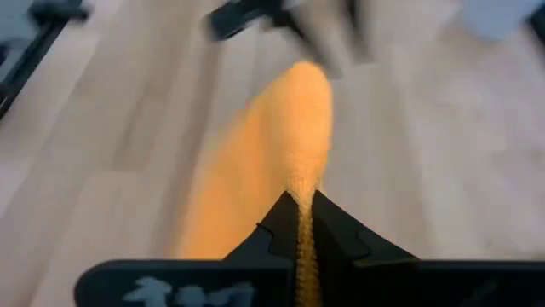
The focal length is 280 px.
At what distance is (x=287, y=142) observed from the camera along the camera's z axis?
116mm

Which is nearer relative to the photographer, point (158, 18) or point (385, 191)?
point (385, 191)

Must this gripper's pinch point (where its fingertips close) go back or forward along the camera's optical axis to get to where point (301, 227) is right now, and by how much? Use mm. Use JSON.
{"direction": "back", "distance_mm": 24}

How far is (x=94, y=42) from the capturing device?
0.311 metres

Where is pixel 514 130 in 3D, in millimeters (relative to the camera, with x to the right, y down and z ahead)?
(322, -32, 365)

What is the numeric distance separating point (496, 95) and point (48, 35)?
1.902ft

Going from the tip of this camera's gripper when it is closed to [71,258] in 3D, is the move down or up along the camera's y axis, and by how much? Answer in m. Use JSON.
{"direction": "down", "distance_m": 0.060}

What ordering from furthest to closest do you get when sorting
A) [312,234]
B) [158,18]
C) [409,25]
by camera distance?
[409,25] > [158,18] > [312,234]

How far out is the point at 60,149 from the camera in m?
0.245

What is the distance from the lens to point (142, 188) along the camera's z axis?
0.792 feet

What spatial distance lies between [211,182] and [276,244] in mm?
195

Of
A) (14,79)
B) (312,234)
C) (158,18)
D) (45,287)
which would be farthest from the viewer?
(158,18)

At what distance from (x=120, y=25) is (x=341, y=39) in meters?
0.288

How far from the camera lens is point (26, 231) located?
0.210 metres

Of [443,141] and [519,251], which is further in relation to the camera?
[443,141]

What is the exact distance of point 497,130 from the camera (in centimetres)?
36.0

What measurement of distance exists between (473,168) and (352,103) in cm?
15.8

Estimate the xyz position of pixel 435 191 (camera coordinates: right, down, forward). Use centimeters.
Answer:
(17.4, 3.9, 29.5)

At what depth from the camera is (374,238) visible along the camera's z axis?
67 mm

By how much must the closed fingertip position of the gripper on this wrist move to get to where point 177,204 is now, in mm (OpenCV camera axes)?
(-94, 25, 131)

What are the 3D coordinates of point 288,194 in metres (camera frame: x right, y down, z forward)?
(0.005, 0.015, 0.102)

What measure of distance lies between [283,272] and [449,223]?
30.7 cm

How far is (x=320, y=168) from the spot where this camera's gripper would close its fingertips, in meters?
0.015

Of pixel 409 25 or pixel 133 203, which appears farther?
pixel 409 25

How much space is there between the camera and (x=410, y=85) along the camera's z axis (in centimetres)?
37.1

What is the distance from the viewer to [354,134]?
313 millimetres

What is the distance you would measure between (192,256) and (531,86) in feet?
1.758
